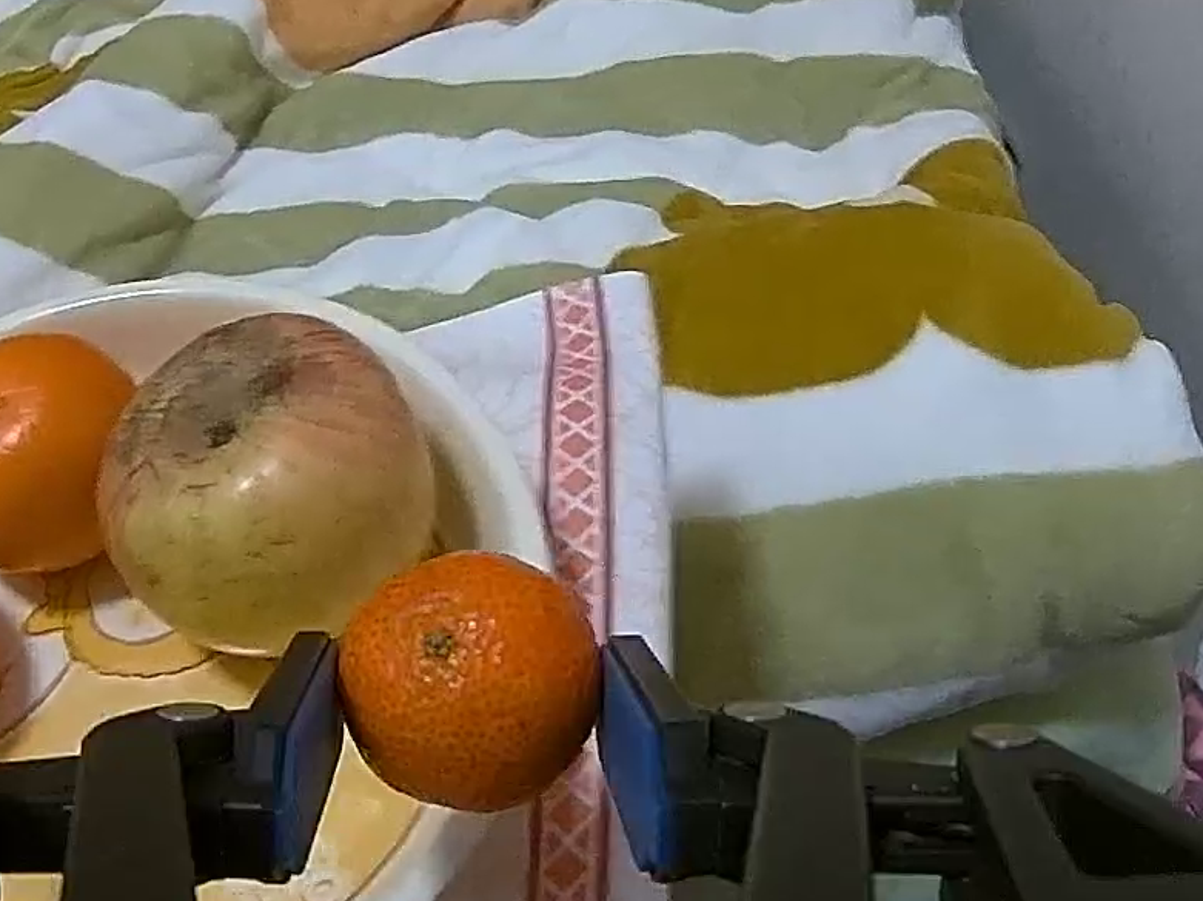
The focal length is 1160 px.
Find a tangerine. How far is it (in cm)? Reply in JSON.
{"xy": [475, 653], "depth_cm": 12.9}
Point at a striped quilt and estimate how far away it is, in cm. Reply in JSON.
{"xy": [415, 62], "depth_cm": 75.7}
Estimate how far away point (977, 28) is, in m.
1.007
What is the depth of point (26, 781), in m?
0.095
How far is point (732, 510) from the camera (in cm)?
40.4
